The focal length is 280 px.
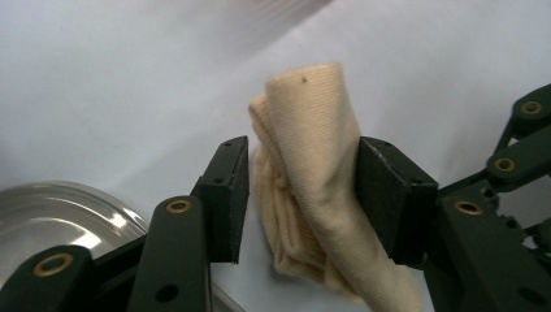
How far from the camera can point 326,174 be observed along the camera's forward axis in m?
0.082

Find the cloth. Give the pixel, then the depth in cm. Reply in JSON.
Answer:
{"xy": [312, 148], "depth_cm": 8.2}

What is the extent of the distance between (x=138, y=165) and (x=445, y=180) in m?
0.149

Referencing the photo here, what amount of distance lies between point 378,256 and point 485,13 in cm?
25.0

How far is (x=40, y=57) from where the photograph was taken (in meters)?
0.112

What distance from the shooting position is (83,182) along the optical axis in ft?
0.328

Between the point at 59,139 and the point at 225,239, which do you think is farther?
the point at 59,139

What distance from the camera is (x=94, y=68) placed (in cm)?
11.7

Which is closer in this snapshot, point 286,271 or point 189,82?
point 286,271

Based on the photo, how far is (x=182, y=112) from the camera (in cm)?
12.1

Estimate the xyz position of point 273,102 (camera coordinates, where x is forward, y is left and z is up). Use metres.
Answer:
(0.081, 0.000, 0.015)

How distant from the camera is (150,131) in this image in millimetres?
114

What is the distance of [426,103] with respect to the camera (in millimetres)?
168

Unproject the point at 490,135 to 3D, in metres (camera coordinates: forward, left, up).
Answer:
(0.174, -0.135, 0.012)

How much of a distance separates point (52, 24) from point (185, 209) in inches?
4.50

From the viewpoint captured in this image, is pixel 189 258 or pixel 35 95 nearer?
pixel 189 258

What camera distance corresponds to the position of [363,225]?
0.087 meters
